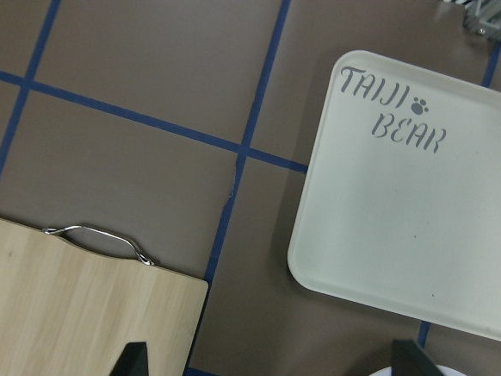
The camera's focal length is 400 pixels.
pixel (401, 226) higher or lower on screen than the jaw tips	higher
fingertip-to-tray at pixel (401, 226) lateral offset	17.0 cm to the right
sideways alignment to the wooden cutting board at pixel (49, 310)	20.0 cm to the left
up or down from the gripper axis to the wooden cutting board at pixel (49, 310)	down
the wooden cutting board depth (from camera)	40.3 cm
